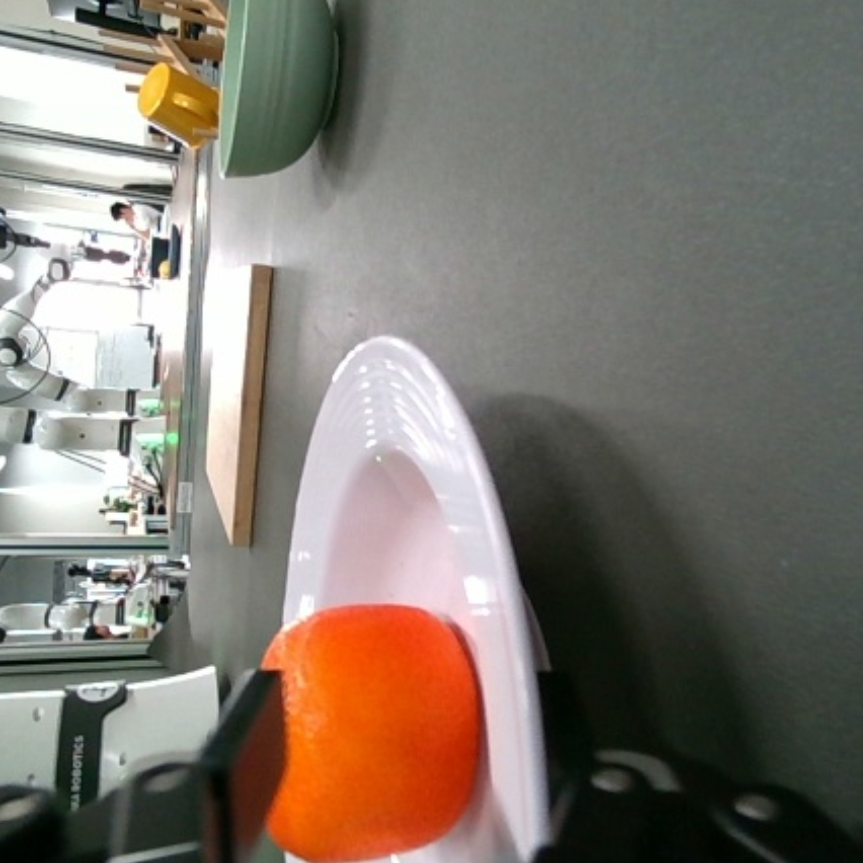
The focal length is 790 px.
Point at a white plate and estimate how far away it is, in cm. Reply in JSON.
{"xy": [398, 505], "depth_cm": 25.1}
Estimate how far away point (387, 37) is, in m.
0.356
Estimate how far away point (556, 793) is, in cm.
12.3
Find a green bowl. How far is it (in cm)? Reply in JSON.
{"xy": [280, 53], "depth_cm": 41.0}
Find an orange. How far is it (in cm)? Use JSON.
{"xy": [379, 677], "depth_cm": 18.4}
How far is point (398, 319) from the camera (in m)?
0.322
